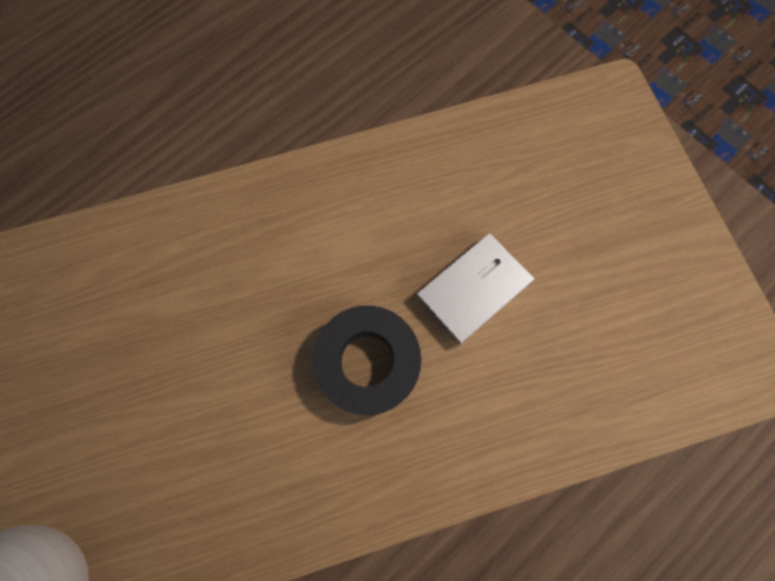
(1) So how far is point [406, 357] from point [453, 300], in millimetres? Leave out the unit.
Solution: 47
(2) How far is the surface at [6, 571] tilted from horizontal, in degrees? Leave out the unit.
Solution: 43
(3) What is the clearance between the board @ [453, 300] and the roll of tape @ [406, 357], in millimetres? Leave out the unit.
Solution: 18
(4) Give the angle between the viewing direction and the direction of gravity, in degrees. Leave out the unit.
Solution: 14
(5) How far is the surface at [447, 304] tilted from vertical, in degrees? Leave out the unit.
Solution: 90
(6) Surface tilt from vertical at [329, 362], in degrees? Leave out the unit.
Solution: 90
